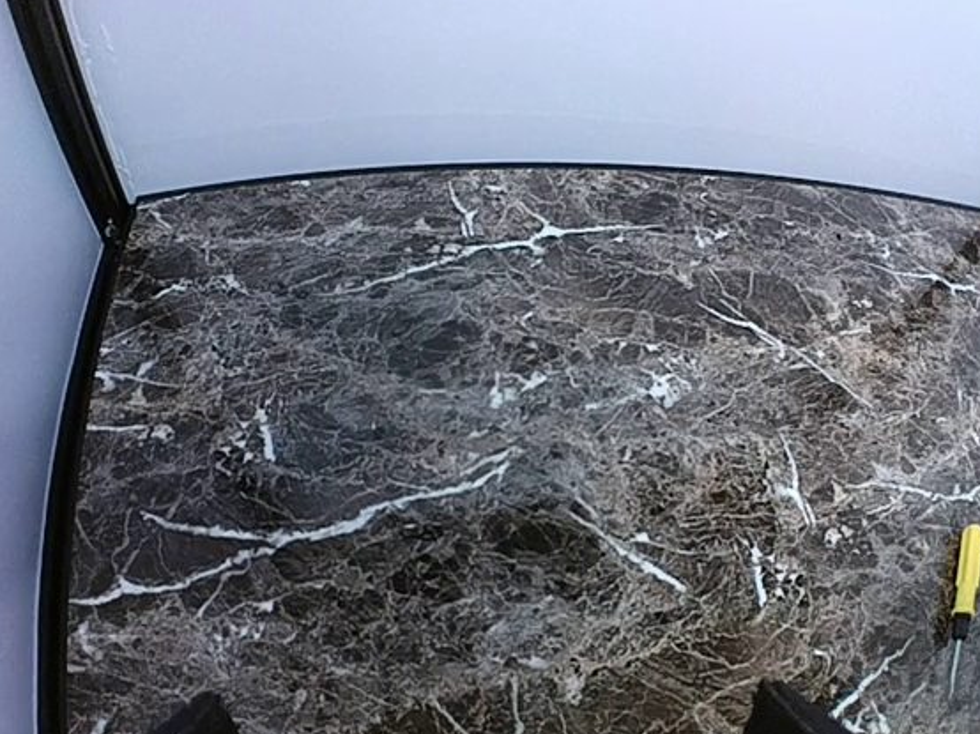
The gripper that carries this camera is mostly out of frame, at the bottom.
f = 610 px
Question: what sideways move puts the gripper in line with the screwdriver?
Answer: Right 36 cm

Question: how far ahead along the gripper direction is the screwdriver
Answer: 20 cm

